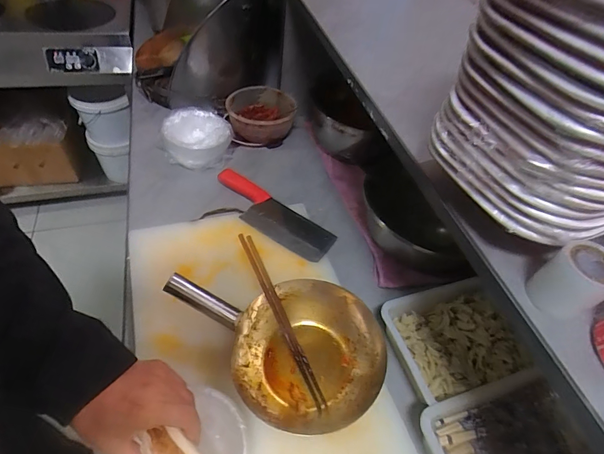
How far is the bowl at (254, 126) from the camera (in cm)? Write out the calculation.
Edge pixels: (225, 108), (297, 108)
True size ≈ 18.8 cm
Size in the image = 297 - 225 = 72 px
Focal length ≈ 360 px
Distance from the camera = focal length · true size / size in the image = 360 · 18.8 / 72 = 94.0 cm
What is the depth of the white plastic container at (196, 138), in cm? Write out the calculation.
Edge pixels: (161, 136), (232, 136)
True size ≈ 17.2 cm
Size in the image = 232 - 161 = 71 px
Distance from the camera = focal length · true size / size in the image = 360 · 17.2 / 71 = 87.2 cm
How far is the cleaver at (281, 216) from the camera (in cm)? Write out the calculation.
Edge pixels: (217, 177), (329, 249)
True size ≈ 28.1 cm
Size in the image = √((329 - 217)² + (249 - 177)²) = 133 px
Distance from the camera = focal length · true size / size in the image = 360 · 28.1 / 133 = 76.1 cm
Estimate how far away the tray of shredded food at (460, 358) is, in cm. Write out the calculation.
Edge pixels: (397, 357), (503, 317)
True size ≈ 18.7 cm
Size in the image = √((503 - 397)² + (357 - 317)²) = 113 px
Distance from the camera = focal length · true size / size in the image = 360 · 18.7 / 113 = 59.6 cm
